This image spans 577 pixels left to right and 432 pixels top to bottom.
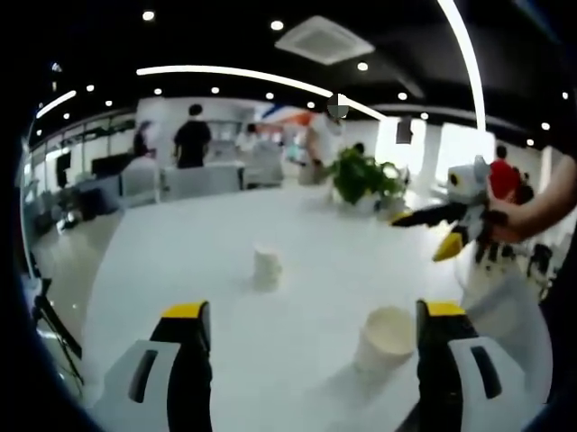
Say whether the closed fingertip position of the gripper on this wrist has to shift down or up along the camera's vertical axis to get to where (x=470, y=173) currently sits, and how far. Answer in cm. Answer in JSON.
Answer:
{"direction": "up", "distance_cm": 12.5}

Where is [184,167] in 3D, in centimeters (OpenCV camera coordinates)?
(-158.6, -69.3, 202.6)

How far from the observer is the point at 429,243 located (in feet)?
2.17

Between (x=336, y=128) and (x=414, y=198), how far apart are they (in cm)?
94.8

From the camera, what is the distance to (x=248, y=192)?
118.1 centimetres

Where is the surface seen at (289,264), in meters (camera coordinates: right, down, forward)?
(-0.046, 0.109, 0.484)

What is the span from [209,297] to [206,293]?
1.3 cm

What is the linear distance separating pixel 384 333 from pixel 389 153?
609.5 centimetres

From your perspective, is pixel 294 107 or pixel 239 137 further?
pixel 294 107

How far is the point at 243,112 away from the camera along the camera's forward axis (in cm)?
444.8

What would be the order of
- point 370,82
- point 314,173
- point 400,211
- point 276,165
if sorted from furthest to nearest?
point 370,82
point 276,165
point 314,173
point 400,211

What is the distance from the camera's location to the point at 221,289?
1.185ft

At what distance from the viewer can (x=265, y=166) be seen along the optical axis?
8.350 feet

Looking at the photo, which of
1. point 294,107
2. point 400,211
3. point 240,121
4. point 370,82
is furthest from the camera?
point 294,107

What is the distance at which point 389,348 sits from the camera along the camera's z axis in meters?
0.16

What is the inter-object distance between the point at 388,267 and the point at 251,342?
1.310 ft

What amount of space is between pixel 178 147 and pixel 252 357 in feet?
8.38

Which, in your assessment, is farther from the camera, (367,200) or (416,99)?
(416,99)

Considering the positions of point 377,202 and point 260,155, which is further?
point 260,155

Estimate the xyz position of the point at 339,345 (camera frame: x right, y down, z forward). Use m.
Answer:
(0.052, 0.202, 0.265)

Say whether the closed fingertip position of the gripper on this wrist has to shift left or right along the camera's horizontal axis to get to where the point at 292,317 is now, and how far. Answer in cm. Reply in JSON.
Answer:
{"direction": "left", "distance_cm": 2.5}

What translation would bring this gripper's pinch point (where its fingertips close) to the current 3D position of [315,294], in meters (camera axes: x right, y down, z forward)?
(0.020, 0.103, 0.260)

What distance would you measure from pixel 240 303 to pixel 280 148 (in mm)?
5271

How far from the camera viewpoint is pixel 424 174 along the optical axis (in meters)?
4.60

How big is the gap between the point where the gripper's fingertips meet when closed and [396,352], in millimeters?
133

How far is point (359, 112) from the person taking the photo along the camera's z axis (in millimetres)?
5739

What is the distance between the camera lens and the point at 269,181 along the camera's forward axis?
99.48 inches
